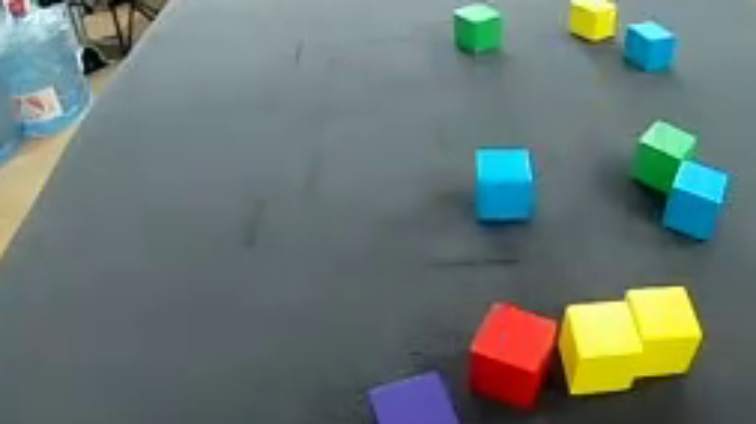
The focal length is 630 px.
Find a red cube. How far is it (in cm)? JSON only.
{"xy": [515, 338], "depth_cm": 27.0}
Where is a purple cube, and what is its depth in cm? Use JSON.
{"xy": [416, 413], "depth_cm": 24.8}
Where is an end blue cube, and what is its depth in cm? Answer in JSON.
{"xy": [649, 40], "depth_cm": 45.8}
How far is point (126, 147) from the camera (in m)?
0.445
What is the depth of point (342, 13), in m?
0.581
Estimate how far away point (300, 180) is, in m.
0.400
